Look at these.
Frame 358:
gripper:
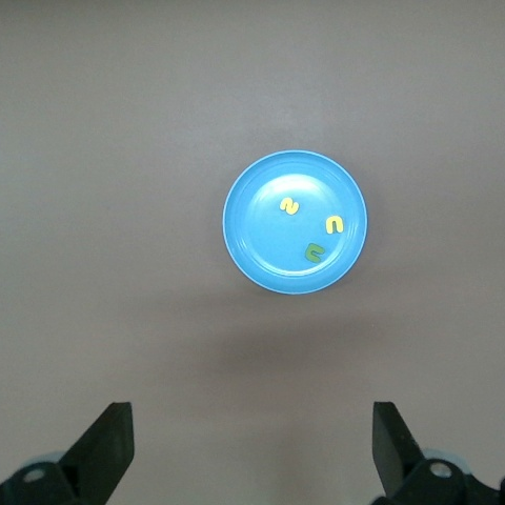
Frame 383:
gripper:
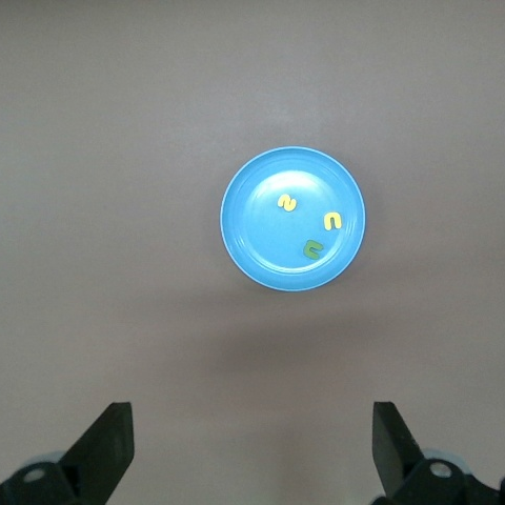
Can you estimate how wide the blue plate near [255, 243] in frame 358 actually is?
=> It measures about 19.8 cm.
